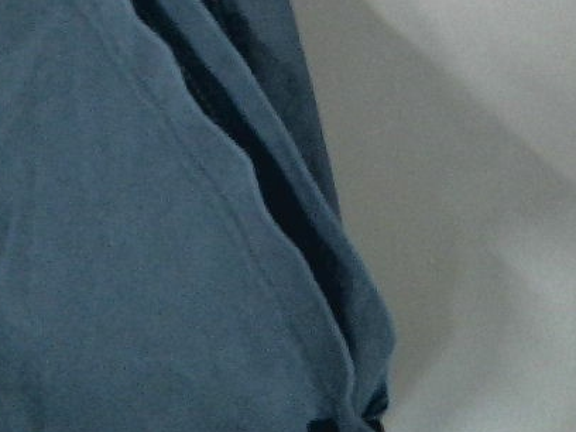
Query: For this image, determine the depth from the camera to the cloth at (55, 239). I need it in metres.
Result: The cloth at (55, 239) sits about 0.201 metres away.
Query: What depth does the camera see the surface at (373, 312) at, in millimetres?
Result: Around 162 millimetres.
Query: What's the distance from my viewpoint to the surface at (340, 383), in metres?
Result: It's roughly 0.156 metres from the lens.
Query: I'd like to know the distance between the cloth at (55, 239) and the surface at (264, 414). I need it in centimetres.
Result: The distance is about 8.3 centimetres.
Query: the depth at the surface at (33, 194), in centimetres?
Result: Around 20.3 centimetres.
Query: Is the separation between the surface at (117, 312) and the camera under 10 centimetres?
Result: No.
